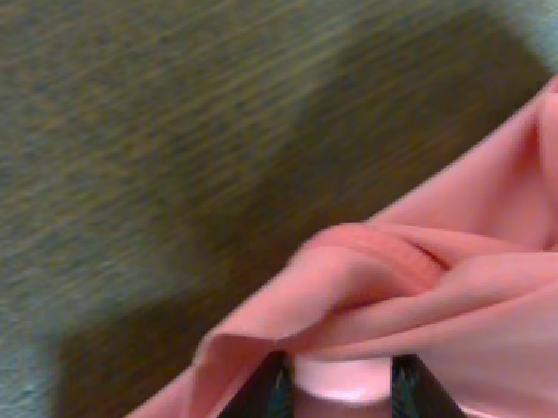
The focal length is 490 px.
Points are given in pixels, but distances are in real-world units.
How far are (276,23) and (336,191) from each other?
3.6 centimetres

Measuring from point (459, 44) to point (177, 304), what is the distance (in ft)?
0.264

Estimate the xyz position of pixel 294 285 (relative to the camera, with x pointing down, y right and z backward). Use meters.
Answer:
(0.014, 0.003, -0.091)

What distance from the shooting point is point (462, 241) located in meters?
0.096

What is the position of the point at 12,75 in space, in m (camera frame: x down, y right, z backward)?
(-0.024, -0.048, -0.094)

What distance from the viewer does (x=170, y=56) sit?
96mm

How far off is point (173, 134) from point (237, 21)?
0.025 meters

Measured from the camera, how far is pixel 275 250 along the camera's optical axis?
102 mm

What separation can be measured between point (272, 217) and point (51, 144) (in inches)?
1.70

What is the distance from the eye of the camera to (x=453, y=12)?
0.099 m

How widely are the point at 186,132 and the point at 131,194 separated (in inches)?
0.63

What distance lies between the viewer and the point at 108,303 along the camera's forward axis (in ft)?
0.332

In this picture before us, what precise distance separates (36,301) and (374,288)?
65 millimetres

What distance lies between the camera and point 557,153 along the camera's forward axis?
0.098 metres

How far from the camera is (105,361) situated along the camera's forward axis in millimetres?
103

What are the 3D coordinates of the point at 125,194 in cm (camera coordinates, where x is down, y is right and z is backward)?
(-0.3, -2.9, -9.9)

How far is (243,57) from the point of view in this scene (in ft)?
0.318

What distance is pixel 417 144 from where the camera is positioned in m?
0.102
